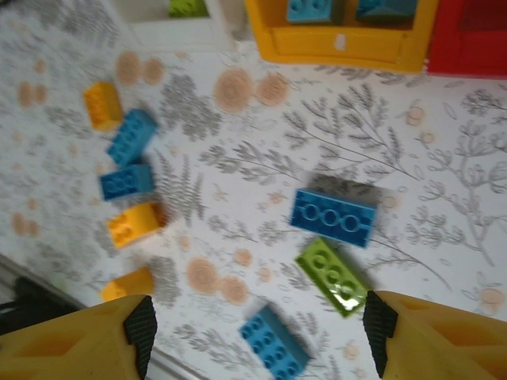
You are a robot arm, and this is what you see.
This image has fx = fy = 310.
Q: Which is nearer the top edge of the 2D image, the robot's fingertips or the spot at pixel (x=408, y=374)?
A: the robot's fingertips
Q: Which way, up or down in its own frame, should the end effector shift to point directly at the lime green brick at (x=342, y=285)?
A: down
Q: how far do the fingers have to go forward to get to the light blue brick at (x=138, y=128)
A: 10.0 inches
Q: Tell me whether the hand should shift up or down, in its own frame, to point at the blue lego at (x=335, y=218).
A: down
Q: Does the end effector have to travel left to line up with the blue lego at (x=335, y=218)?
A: no
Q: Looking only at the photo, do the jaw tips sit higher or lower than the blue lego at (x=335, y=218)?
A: lower
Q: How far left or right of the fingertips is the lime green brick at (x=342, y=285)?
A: right 2.8 inches
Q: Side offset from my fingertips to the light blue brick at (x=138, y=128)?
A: left 4.9 inches
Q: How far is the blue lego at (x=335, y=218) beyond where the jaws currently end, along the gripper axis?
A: 5.5 inches
